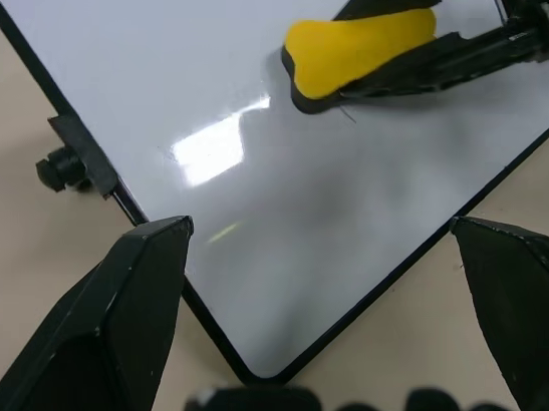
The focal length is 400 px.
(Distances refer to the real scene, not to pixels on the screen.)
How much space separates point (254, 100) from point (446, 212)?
0.101m

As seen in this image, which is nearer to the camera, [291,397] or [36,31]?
[291,397]

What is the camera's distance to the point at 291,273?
0.154 metres

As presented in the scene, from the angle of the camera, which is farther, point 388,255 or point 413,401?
point 388,255

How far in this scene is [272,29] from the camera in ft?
0.560

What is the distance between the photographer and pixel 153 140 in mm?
147

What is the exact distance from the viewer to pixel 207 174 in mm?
151

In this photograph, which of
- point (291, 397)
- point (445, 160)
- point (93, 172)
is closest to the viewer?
point (291, 397)

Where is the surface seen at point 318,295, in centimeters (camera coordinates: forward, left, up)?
(15.6, -1.7, -3.5)

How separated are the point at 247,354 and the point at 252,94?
101mm

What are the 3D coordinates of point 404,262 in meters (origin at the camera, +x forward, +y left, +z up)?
(0.169, -0.056, -0.024)

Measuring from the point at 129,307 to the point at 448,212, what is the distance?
0.155 metres

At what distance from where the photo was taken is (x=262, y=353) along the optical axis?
14.5 cm

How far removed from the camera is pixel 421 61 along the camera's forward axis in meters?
0.148

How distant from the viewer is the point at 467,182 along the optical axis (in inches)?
7.36

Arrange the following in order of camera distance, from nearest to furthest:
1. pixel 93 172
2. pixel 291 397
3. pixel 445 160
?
pixel 291 397 → pixel 93 172 → pixel 445 160

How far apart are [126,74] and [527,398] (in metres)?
0.152

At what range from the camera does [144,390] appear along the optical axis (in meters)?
0.073

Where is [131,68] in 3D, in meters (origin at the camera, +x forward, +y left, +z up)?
(0.148, 0.053, 0.051)

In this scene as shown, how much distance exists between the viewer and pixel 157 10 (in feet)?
0.508

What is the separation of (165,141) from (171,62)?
1.27 inches
